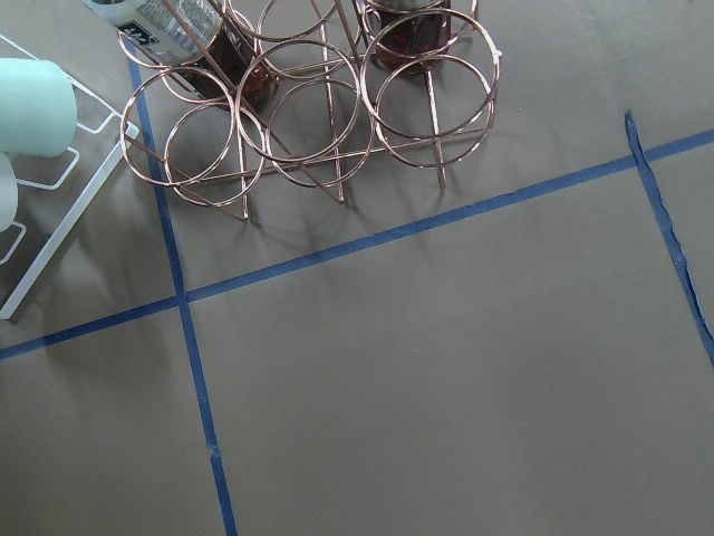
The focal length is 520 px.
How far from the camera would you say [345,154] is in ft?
1.465

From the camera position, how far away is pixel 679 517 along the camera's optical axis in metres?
0.370

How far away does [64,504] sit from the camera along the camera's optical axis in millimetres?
467

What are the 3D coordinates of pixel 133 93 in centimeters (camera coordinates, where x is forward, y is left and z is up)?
(50.2, 21.7, 17.2)

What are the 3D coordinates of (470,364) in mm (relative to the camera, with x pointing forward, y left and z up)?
(411, -89, -74)

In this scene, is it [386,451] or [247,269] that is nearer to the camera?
[386,451]

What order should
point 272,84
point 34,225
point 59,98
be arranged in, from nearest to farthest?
point 59,98 < point 272,84 < point 34,225

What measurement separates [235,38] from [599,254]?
1.044ft

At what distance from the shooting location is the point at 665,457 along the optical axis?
0.376 metres

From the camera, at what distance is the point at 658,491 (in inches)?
14.75

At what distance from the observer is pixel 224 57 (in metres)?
0.384

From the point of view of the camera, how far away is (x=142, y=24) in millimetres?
309

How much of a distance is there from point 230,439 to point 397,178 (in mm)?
264

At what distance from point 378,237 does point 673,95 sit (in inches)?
10.08

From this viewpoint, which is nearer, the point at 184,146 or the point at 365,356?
the point at 365,356

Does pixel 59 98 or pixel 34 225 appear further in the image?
pixel 34 225

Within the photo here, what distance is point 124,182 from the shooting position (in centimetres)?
49.3

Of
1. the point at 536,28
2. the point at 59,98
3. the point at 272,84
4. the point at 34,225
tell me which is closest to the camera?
the point at 59,98

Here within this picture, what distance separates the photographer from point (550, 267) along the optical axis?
40.8cm

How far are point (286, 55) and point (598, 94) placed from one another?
0.887 feet

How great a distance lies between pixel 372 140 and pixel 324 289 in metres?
0.132

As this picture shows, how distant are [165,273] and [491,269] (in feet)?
0.945

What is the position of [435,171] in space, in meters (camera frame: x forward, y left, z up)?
(0.436, -0.066, 0.083)
